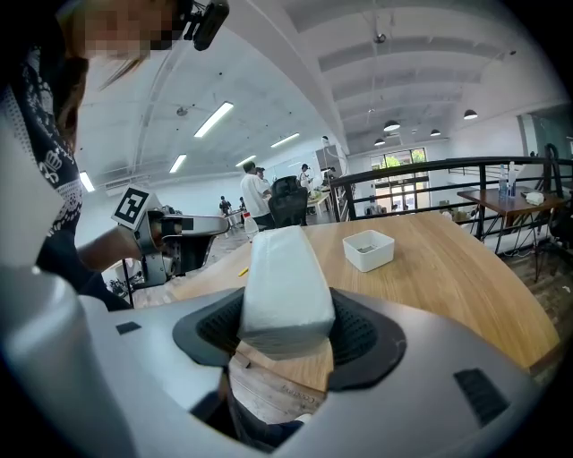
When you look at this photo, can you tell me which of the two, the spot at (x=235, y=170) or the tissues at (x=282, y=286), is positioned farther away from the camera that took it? Farther: the spot at (x=235, y=170)
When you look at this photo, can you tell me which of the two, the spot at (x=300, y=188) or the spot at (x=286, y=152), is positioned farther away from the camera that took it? Farther: the spot at (x=286, y=152)
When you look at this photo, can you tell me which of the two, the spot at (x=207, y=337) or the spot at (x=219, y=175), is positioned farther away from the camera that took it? Farther: the spot at (x=219, y=175)
